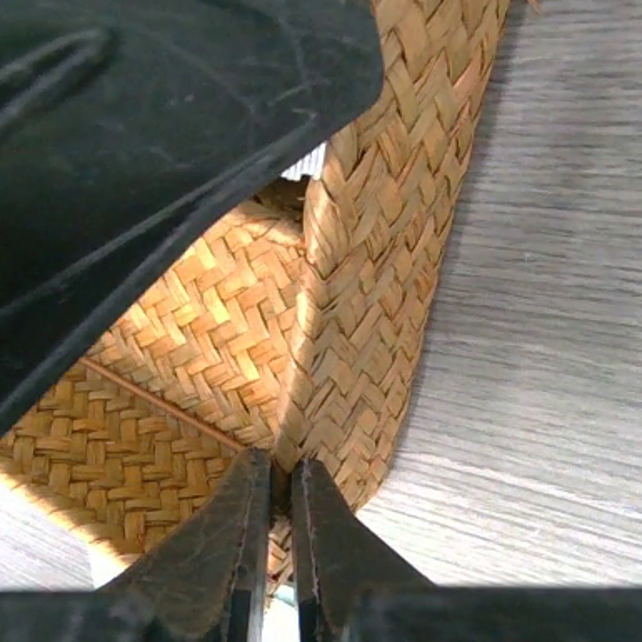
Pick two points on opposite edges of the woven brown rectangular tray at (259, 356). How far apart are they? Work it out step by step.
Real span ≈ 13.9 cm
Edge pixels: (115, 557), (488, 81)
Span in the image = √((488 - 115)² + (557 - 81)²) = 605 px
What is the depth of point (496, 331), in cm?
17.0
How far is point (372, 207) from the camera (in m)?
0.12
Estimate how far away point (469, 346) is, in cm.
17.6
